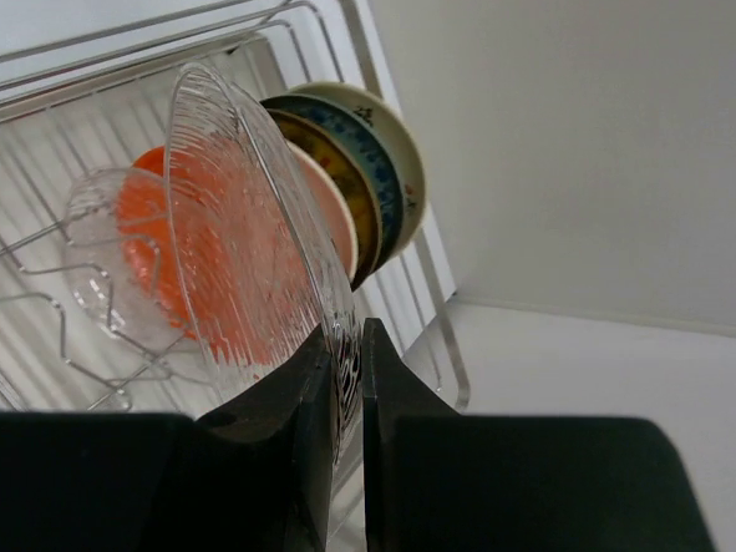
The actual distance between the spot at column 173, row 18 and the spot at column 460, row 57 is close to 11.6 inches.
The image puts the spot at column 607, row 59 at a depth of 17.3 inches.
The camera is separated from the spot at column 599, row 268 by 22.5 inches.
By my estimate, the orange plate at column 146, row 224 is 12.4 inches from the camera.
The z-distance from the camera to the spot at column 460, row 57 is 20.6 inches.
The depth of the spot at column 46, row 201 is 12.3 inches.
